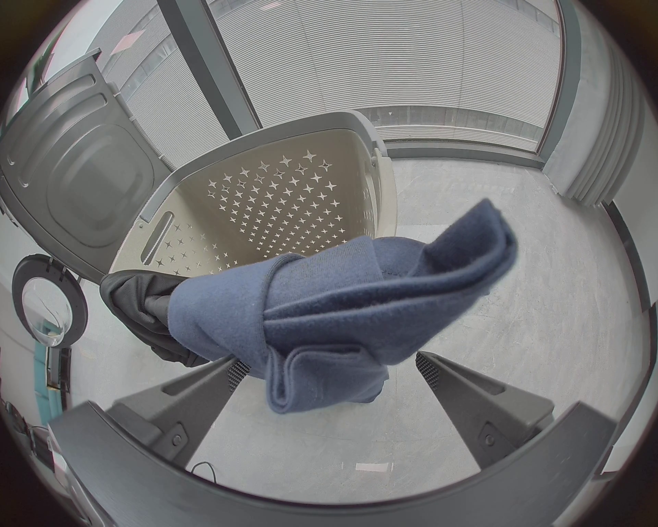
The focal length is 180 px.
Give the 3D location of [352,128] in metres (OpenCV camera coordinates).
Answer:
(0.028, -0.159, 0.179)

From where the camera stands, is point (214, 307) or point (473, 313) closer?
point (214, 307)

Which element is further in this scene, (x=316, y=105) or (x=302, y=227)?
(x=316, y=105)

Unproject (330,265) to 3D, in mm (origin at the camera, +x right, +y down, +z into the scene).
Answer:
(1, 1, 65)

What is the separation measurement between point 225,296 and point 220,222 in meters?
0.374

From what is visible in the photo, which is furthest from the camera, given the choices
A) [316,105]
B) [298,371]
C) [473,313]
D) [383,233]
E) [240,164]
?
[316,105]

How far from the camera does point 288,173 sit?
27.1cm

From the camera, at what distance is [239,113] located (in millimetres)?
496

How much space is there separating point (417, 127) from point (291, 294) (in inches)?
35.47

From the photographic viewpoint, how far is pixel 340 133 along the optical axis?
0.650ft

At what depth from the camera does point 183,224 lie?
0.292 metres

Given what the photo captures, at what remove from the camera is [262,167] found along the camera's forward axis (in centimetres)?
26.1

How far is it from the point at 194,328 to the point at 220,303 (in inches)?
1.05

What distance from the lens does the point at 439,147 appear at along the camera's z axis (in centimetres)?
60.7

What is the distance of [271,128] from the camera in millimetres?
206

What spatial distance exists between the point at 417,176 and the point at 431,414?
0.738 metres

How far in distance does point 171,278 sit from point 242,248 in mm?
263

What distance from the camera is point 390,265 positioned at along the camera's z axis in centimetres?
5.9

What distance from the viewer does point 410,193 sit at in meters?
0.562

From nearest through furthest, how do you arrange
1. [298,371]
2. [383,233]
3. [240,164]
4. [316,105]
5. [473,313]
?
[298,371] < [383,233] < [240,164] < [473,313] < [316,105]

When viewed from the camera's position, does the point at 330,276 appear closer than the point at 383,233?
Yes

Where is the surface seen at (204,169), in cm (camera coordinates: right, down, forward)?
(-22.5, -16.8, 25.6)

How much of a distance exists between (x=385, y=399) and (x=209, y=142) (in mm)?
1171
